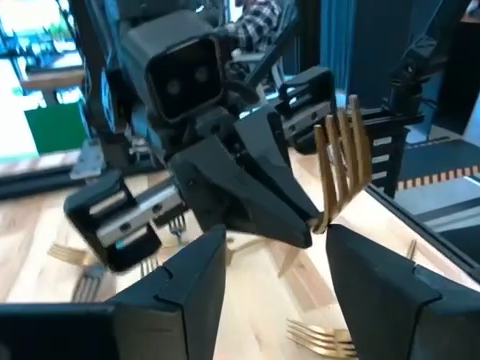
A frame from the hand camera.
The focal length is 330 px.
gap fingertips the shiny gold fork at (327, 341) (centimeters) ... 21.4
